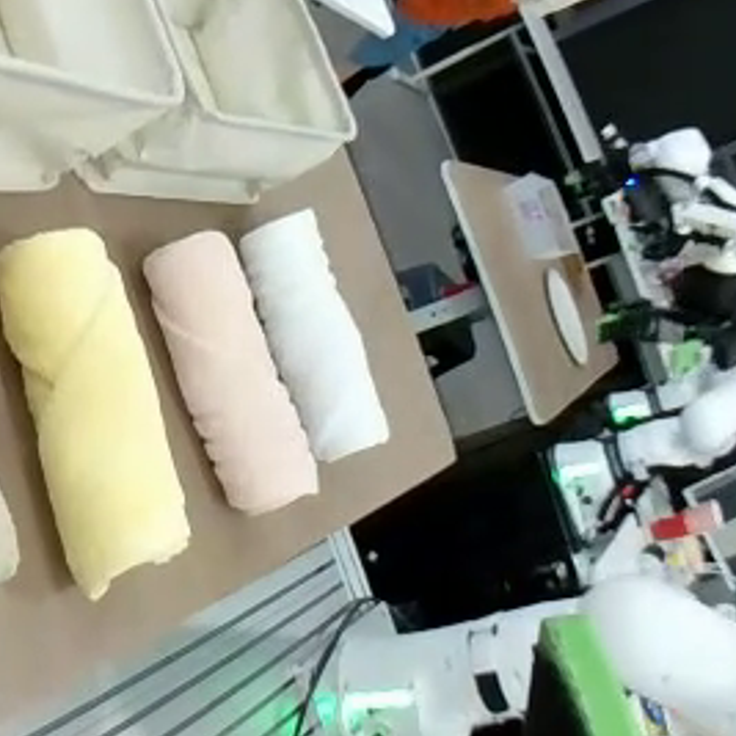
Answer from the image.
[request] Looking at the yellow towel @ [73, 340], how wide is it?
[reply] 7.3 cm
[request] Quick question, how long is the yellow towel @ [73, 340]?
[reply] 20.4 cm
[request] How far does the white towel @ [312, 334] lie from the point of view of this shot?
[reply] 86.7 cm
